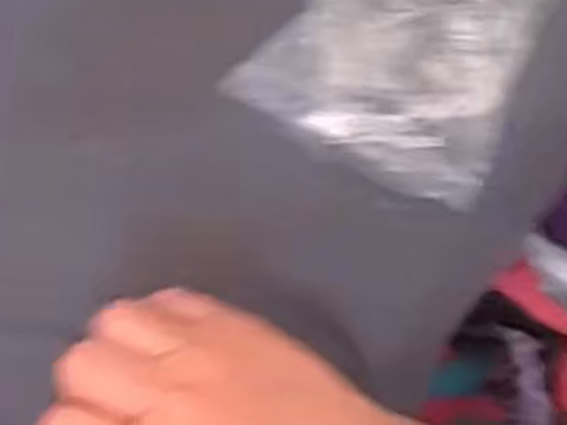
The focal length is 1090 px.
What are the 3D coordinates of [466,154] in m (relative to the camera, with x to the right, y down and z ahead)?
(0.076, -0.024, 0.452)

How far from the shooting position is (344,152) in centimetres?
45.3

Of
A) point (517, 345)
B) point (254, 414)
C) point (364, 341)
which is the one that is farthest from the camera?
point (517, 345)

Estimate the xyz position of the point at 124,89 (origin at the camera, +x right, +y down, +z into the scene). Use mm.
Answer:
(-91, -71, 630)

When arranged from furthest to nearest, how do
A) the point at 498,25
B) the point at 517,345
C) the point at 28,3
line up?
the point at 517,345
the point at 28,3
the point at 498,25

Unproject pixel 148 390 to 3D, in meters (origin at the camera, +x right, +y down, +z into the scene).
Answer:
(-0.045, 0.059, 0.361)

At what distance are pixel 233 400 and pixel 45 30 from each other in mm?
327

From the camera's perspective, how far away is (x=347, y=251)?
0.437 m

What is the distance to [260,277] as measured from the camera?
0.432m

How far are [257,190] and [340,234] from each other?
39 mm

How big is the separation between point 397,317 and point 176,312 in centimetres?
9.5

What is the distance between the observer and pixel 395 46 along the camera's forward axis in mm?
476

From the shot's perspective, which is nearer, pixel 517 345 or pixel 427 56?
pixel 427 56

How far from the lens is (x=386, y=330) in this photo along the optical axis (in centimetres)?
42.3

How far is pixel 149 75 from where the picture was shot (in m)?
0.636

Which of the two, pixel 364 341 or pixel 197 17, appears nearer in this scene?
pixel 364 341

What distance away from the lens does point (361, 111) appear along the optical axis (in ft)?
1.504

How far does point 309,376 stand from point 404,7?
18.8 cm

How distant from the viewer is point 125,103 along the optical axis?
628mm

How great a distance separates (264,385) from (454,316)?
0.127 m

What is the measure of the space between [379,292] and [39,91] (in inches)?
10.63

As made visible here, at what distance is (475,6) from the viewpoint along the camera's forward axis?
0.478 m

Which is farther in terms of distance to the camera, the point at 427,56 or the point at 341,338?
the point at 427,56
